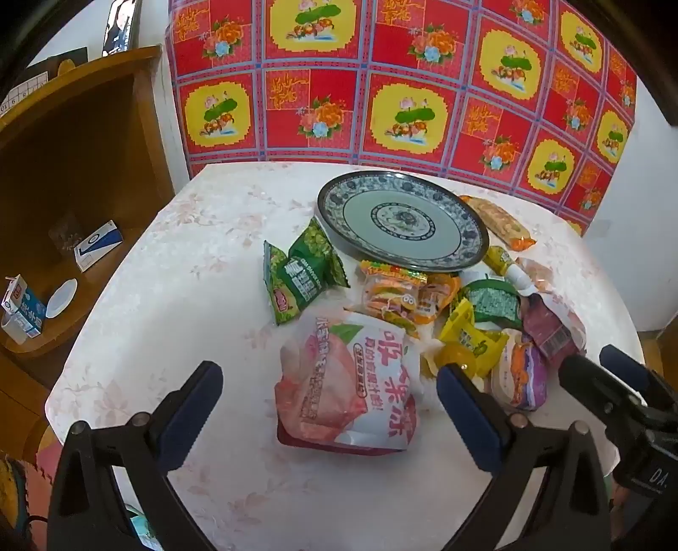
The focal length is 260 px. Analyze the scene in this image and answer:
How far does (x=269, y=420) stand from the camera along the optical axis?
0.127 m

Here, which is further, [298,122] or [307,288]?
[298,122]

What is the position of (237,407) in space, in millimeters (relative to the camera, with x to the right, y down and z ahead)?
(-51, 67, 130)

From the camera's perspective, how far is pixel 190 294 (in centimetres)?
18.0

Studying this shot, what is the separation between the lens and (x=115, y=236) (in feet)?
1.285

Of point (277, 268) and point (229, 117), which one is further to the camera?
point (229, 117)

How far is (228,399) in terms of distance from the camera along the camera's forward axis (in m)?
0.133

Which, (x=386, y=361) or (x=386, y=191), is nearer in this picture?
(x=386, y=361)

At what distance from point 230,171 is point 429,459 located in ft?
1.276

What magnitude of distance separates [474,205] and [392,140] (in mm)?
160

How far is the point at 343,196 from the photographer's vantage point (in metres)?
0.266

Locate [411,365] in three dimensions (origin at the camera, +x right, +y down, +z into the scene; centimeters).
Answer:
(4.7, 4.3, 13.6)

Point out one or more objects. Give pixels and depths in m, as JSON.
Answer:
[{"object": "blue-and-white patterned plate", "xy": [403, 221], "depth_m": 0.249}, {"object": "green packet", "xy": [303, 271], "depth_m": 0.160}]

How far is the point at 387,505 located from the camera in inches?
3.81

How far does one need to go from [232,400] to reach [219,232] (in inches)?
6.37

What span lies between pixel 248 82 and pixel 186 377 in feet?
1.251

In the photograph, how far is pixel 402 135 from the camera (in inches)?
12.99

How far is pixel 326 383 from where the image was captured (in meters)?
0.105
